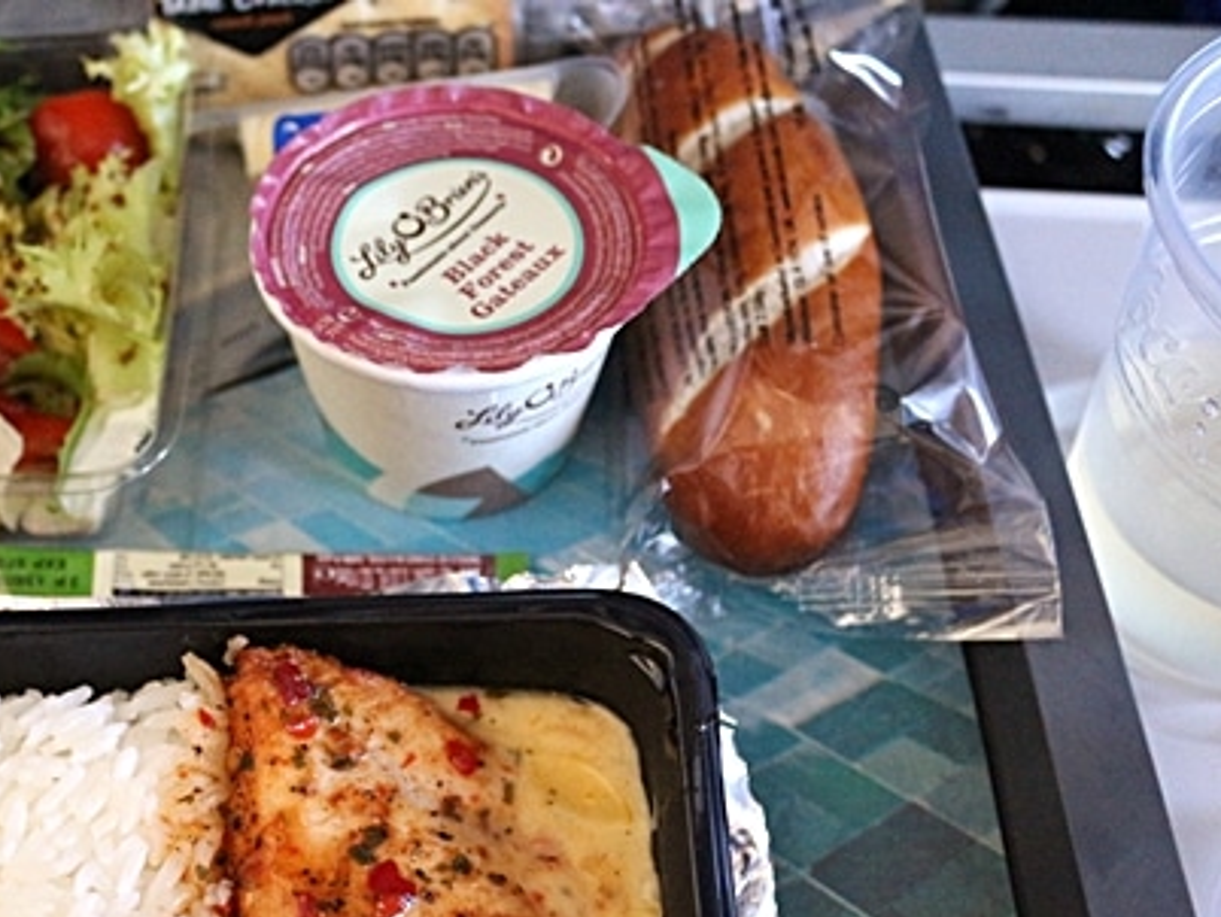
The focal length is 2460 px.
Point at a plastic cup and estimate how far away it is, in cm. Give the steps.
Location: (466, 280)
Opposite edges: (332, 438), (593, 122)
Size in pixels = sqrt((593 - 332)^2 + (438 - 122)^2) = 410 px
Physical size: about 7.7 cm
Depth = focal length * physical size / size in pixels = 2460 * 7.7 / 410 = 46.2 cm
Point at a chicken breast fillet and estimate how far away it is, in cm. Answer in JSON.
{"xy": [396, 915], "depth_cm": 40.1}
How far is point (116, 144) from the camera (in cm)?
51.2
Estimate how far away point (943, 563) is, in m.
0.458
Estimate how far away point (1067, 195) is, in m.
0.515
